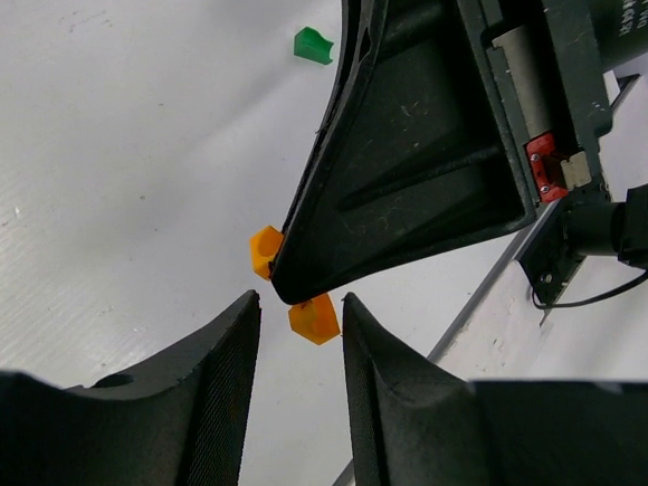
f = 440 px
1. Say whether the orange-yellow lego at pixel (315, 320) is located less than 20 cm from the camera that shot this. Return JSON.
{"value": true}
2. Which one's further back, point (332, 111) or point (641, 78)? Return JSON.
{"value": "point (641, 78)"}
3. What is the distance between the camera and point (172, 388)? Report lengths in cm. Return JSON.
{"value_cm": 6.8}
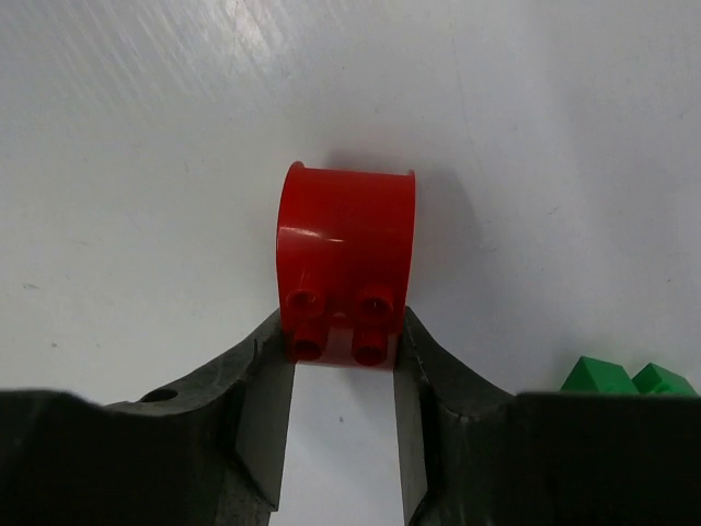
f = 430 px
4. Say whether point (588, 318) is located less than 6 cm from the camera that shot this. Return JSON.
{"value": false}
5. Which one's further back, the red lego at pixel (346, 252) or the green lego at pixel (613, 376)? Return JSON.
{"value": "green lego"}
6. What is the distance between the camera and point (96, 286)? Report lengths in cm. Return JSON.
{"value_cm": 16.4}
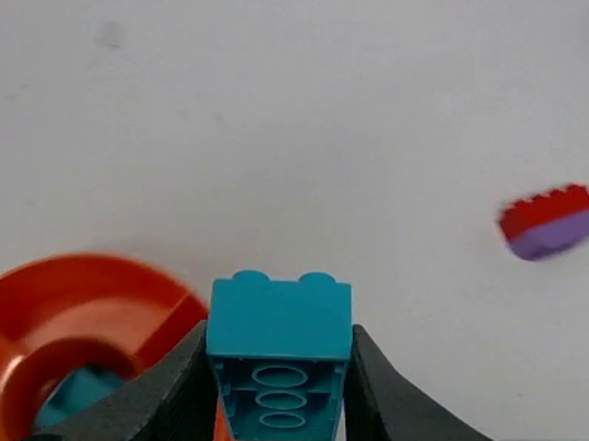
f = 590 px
7. Say whether the teal brick at pixel (280, 358) is located less than 20 cm from the camera that shot this. Return JSON.
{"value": true}
8. Which one's further back, point (374, 210) or point (414, 20)? Return JSON.
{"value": "point (414, 20)"}
9. What is the distance between the camera and point (75, 30)? Report lengths in cm. Return JSON.
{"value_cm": 45.0}
